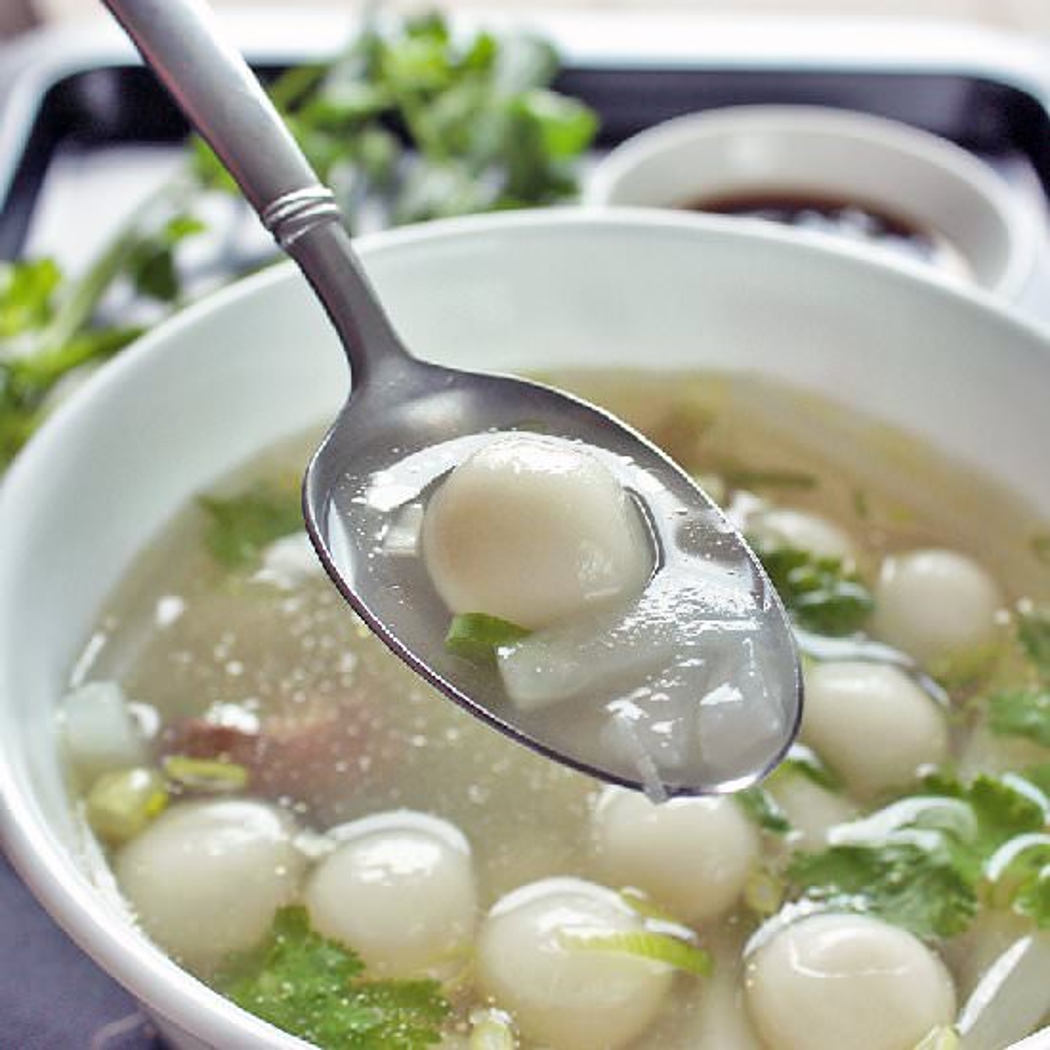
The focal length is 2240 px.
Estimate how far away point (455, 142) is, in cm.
44.0
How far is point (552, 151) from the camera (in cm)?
42.0
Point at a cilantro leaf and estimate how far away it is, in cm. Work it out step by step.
Pixel: (890, 886)
Edge pixels: (791, 863), (976, 905)
Apparent span = √((976 - 791)² + (905 - 863)²) = 190 px
True span ≈ 2.5 cm
Depth = focal length · true span / apparent span = 2240 · 2.5 / 190 = 29.5 cm
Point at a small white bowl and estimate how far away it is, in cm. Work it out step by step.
Pixel: (833, 174)
Edge pixels: (611, 151), (1039, 224)
Apparent span = √((1039 - 611)² + (224 - 151)²) = 434 px
True span ≈ 8.4 cm
Depth = focal length · true span / apparent span = 2240 · 8.4 / 434 = 43.4 cm
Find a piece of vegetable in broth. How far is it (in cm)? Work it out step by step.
Pixel: (818, 588)
Edge pixels: (749, 537), (865, 621)
Apparent span = √((865 - 749)² + (621 - 537)²) = 143 px
True span ≈ 2.1 cm
Depth = focal length · true span / apparent span = 2240 · 2.1 / 143 = 32.9 cm
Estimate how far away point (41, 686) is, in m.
0.305
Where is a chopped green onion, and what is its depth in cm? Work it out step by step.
Pixel: (646, 949)
Edge pixels: (562, 934), (713, 961)
Apparent span = √((713 - 562)² + (961 - 934)²) = 153 px
True span ≈ 2.0 cm
Depth = focal length · true span / apparent span = 2240 · 2.0 / 153 = 29.3 cm
